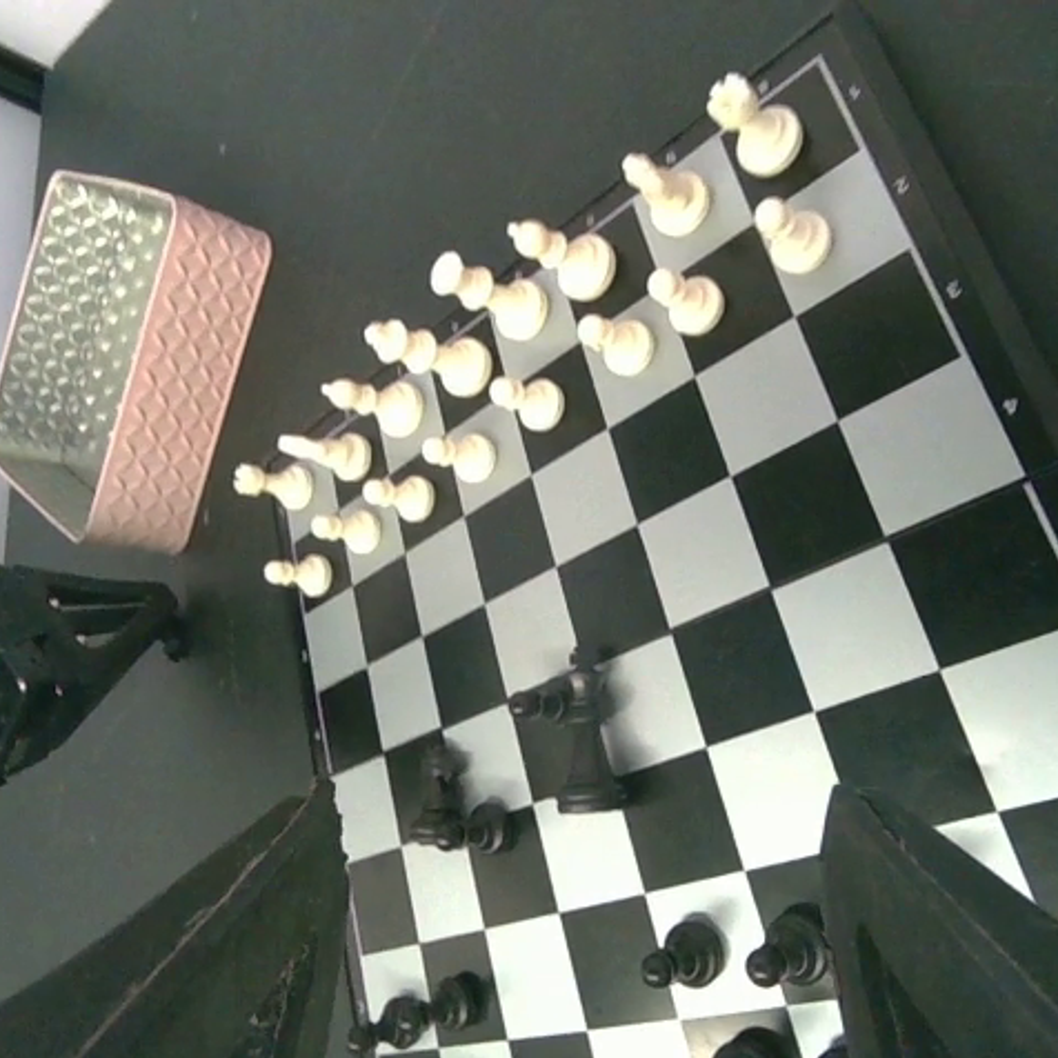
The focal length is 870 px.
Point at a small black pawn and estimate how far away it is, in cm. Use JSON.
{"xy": [792, 956], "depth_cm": 20.0}
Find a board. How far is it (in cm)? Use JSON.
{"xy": [836, 534], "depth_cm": 21.2}
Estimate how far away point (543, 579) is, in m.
0.269
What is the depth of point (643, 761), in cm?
23.9
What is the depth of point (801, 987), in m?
0.205
